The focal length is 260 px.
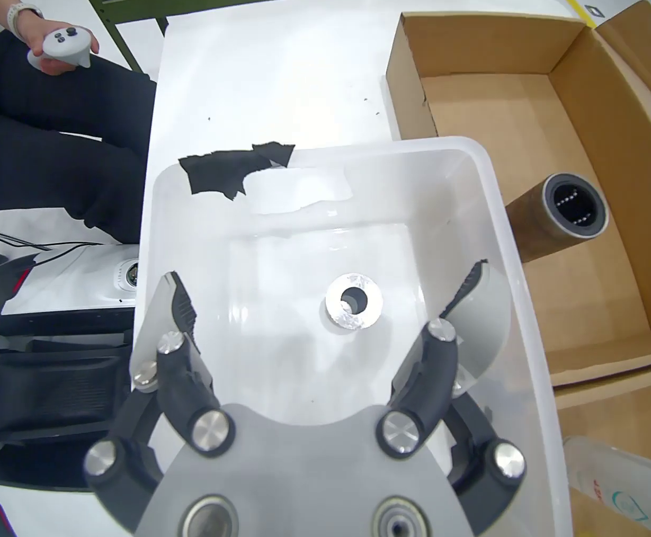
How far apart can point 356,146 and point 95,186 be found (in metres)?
0.472

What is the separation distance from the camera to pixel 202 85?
277 mm

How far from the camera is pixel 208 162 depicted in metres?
0.139

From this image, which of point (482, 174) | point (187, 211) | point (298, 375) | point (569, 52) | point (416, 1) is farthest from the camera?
point (416, 1)

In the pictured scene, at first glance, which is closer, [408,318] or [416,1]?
[408,318]

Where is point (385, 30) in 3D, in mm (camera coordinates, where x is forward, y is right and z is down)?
(295, 77, -304)

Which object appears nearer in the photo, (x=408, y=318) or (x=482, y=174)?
(x=482, y=174)

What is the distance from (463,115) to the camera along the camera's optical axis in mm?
259

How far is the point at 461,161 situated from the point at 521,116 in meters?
0.198

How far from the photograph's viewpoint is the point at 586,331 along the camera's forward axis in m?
0.210

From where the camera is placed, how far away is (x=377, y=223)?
9.18 inches

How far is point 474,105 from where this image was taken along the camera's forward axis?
26.2cm

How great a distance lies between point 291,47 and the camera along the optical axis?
29.0cm

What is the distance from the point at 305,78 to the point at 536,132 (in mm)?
262

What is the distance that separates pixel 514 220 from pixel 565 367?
0.365ft

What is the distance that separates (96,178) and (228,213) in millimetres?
370

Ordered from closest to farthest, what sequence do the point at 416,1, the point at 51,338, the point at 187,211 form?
1. the point at 187,211
2. the point at 416,1
3. the point at 51,338

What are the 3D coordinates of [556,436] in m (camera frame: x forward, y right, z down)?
(0.111, 0.105, 0.077)

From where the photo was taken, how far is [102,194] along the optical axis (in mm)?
396

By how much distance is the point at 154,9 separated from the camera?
0.535m

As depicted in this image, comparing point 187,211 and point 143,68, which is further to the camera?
point 143,68

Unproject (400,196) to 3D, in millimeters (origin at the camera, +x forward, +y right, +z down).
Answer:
(197, 58, -57)

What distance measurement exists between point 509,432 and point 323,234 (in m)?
0.187
